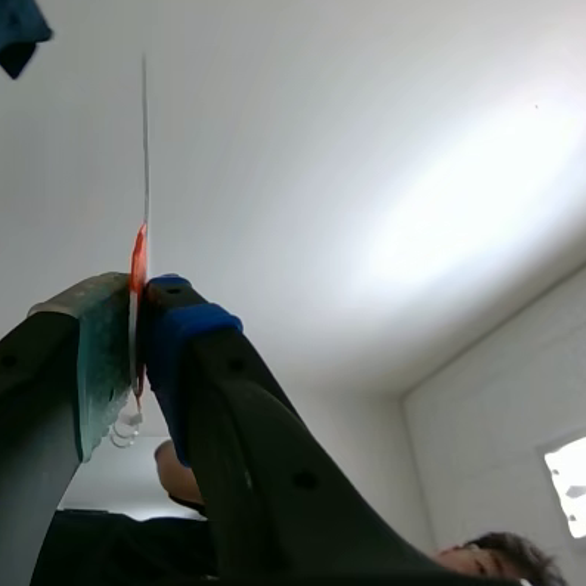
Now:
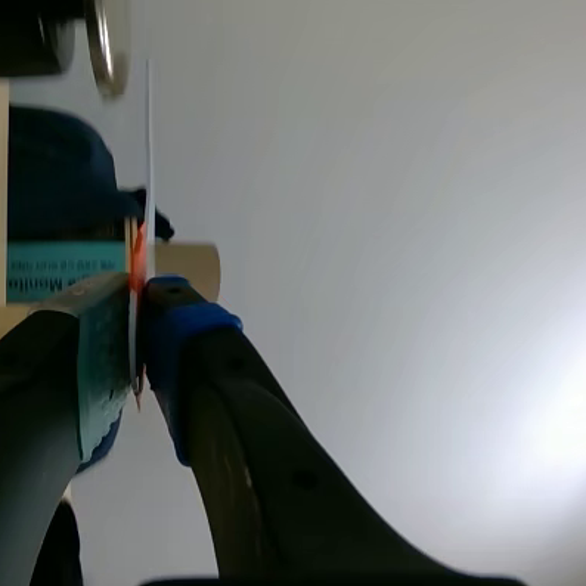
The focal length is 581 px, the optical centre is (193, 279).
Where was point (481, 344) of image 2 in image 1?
[380, 131]
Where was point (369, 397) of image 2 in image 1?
[258, 170]
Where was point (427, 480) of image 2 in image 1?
[295, 261]
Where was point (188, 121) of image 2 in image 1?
out of view
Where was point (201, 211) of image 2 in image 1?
out of view
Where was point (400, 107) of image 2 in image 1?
out of view
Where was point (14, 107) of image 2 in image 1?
out of view
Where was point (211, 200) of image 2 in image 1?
out of view
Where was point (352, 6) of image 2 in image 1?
out of view
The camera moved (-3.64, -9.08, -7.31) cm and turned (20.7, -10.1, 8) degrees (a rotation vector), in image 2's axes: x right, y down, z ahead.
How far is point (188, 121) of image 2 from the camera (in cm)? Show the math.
In image 1: out of view, so can't triangulate
Depth ≈ 101.8 cm
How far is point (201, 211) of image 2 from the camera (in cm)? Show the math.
In image 1: out of view, so can't triangulate
Depth ≈ 112.2 cm
